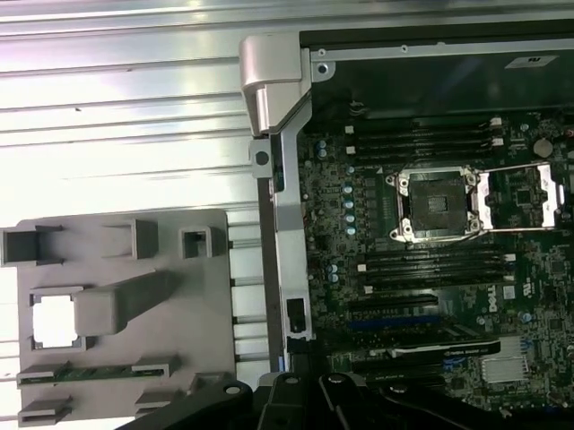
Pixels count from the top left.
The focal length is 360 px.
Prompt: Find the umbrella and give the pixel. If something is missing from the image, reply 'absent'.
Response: absent

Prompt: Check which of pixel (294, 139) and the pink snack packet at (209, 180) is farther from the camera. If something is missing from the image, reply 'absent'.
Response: absent

